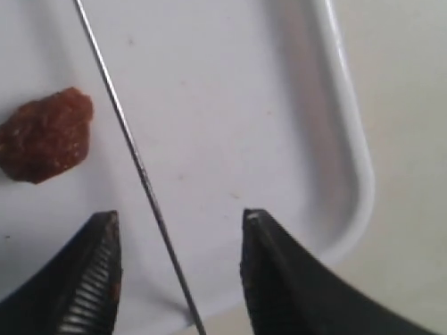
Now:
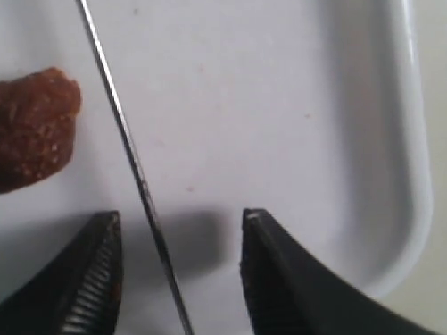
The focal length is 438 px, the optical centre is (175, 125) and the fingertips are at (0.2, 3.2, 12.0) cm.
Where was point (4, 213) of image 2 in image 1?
[39, 201]
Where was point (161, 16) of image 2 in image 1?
[151, 41]
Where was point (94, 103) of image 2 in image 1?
[102, 112]
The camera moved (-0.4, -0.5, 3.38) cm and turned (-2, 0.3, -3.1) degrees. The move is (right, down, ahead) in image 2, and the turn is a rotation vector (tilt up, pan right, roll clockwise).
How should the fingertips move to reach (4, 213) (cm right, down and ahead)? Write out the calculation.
Same point in image 1: (39, 201)
Lens distortion: small
Corrected for the turn = (39, 201) rotated by (2, -0.3, 3.1) degrees = (34, 178)
Parallax in y = 178 − 213 = -35 px
Pixels from centre = 178 − 125 = 53 px
Depth = (focal length × move down − pixels from centre × move ahead) / parallax = (438 × (-0.5) − 53 × 3.38) / (-35) = (-219 − 179.14) / (-35) = -398.14 / (-35) = 11.4 cm
Right of the camera = (x − centre x) × depth / focal length = (4 − 175) × 11.4 / 438 = -4.5 cm
Down from the camera = (y − centre y) × depth / focal length = (213 − 125) × 11.4 / 438 = 2.3 cm
Offset = (right, down, depth) − fingertips = (-4.5, 2.3, 11.4) − (0.2, 3.2, 12.0) = (-4.7, -0.9, -0.6) cm
Between the fingers? maybe
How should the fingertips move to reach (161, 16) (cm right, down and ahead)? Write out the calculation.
Same point in image 1: (151, 41)
Lens distortion: small
Corrected for the turn = (151, 41) rotated by (2, -0.3, 3.1) degrees = (154, 24)
Parallax in y = 24 − 16 = 8 px, too small to triangulate
Estimated depth ≈ 10.7 cm
Right of the camera = (x − centre x) × depth / focal length = (161 − 175) × 10.7 / 438 = -0.3 cm
Down from the camera = (y − centre y) × depth / focal length = (16 − 125) × 10.7 / 438 = -2.7 cm
Offset = (right, down, depth) − fingertips = (-0.3, -2.7, 10.7) − (0.2, 3.2, 12.0) = (-0.5, -5.9, -1.3) cm
Between the fingers? no
